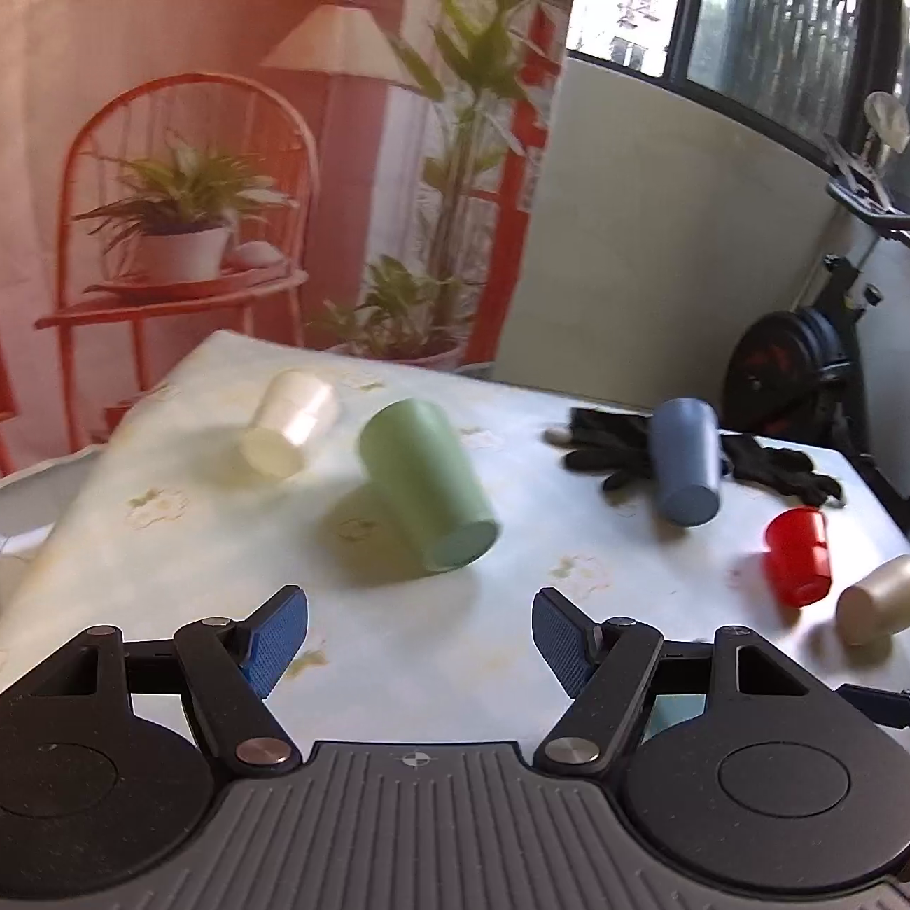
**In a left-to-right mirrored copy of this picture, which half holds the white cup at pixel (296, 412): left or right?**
right

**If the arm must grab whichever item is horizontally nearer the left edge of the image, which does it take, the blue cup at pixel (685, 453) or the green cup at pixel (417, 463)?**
the green cup

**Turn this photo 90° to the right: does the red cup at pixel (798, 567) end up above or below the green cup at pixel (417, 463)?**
below

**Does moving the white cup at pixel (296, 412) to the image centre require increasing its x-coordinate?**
yes

